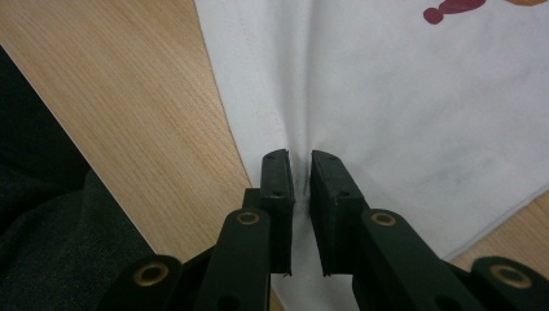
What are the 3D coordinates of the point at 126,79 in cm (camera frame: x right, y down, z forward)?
(-6.9, -3.5, 13.0)

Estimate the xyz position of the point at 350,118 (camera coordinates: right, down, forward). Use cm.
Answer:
(3.0, -1.4, 11.0)

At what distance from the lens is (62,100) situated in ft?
0.417

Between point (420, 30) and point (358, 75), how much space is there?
0.141 ft

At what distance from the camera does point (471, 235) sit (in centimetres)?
11.4

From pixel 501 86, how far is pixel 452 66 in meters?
0.024

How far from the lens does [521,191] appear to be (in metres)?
0.119

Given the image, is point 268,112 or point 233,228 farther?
point 268,112

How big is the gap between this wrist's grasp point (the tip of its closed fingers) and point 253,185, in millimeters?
19

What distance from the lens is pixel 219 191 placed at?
0.384 ft

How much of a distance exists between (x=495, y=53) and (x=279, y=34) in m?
0.106

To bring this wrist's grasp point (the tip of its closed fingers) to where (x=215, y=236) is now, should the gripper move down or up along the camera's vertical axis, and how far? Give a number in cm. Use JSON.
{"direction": "down", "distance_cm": 2.6}

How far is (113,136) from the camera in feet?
0.403

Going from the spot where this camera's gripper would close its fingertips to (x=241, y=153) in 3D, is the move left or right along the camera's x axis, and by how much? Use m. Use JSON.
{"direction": "left", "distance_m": 0.023}

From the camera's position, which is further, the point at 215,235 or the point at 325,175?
the point at 215,235

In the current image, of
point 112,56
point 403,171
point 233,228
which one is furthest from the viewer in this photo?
point 112,56

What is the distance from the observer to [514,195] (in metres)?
0.118

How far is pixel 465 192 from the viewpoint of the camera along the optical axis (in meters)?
0.119

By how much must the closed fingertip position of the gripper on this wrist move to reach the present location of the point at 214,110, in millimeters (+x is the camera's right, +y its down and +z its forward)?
(-36, -26, 14)

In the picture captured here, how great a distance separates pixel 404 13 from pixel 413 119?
0.059 meters

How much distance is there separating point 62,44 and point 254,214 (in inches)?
5.33

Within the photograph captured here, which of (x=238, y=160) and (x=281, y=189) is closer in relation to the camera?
(x=281, y=189)

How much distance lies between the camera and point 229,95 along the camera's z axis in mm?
128

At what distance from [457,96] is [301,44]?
0.250 ft

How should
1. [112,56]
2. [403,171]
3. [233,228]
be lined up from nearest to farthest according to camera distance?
1. [233,228]
2. [403,171]
3. [112,56]

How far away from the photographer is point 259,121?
12.2 cm

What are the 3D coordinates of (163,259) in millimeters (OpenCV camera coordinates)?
(-23, 22, 59)
